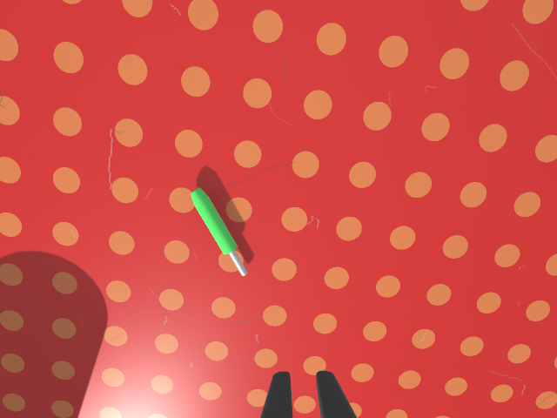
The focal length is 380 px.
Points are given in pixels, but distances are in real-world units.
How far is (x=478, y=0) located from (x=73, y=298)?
28.4 centimetres

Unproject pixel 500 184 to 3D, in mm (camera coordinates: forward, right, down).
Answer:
(216, 128, -14)

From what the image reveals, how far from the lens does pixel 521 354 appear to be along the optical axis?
0.822ft

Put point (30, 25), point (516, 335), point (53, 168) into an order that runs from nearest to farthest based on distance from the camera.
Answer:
point (30, 25)
point (53, 168)
point (516, 335)

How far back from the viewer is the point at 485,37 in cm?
19.3

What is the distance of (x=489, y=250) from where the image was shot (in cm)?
22.8

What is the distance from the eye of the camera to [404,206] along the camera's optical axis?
22.0 centimetres

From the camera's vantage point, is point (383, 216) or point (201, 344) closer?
point (383, 216)

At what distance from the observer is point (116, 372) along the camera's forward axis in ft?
0.83

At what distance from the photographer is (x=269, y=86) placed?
200 mm

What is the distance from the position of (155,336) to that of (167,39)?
0.588ft

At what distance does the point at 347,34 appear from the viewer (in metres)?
0.19

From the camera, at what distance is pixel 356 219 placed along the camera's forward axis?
222mm

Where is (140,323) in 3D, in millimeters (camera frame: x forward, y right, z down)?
(242, -89, 74)

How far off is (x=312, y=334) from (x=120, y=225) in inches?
5.43

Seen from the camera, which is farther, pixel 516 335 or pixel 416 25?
pixel 516 335

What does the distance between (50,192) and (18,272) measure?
0.06 metres

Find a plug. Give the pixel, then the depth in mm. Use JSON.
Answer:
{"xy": [217, 226], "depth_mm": 213}
